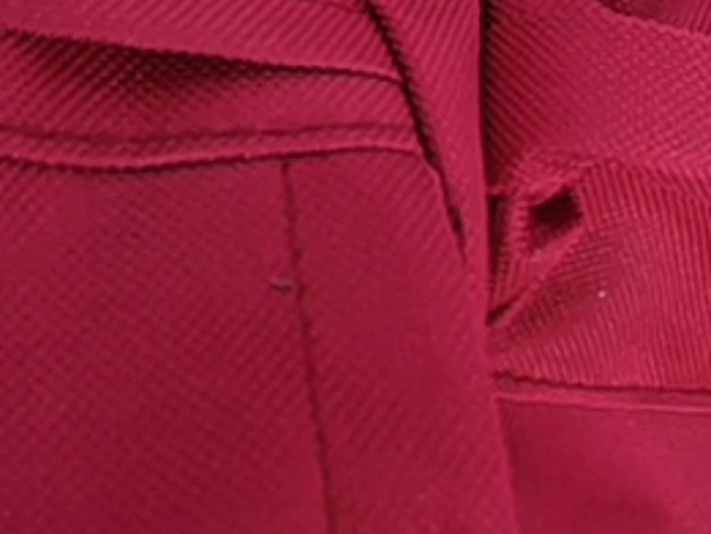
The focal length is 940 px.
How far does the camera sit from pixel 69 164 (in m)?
0.09

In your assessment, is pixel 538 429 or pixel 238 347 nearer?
pixel 238 347

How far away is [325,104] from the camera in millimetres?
92

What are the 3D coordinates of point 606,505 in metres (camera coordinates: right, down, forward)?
(0.036, 0.033, 0.128)

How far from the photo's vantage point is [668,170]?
10.8 centimetres

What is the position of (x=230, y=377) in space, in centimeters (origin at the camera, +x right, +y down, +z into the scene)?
(-1.1, 1.0, 8.3)

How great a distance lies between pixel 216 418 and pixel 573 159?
0.05 metres

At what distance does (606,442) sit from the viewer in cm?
12.9

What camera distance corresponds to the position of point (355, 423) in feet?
0.28

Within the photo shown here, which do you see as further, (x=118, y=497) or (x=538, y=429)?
(x=538, y=429)

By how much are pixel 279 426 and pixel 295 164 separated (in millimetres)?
25

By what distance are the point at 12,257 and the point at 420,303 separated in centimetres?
3.9

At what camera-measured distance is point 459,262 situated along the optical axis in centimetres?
9.6

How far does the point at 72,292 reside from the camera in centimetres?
8.3

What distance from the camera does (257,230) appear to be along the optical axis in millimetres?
87

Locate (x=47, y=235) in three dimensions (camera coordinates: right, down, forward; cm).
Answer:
(-2.9, -0.3, 8.4)

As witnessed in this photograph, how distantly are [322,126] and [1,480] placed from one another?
46 mm

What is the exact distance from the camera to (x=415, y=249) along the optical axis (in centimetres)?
9.2
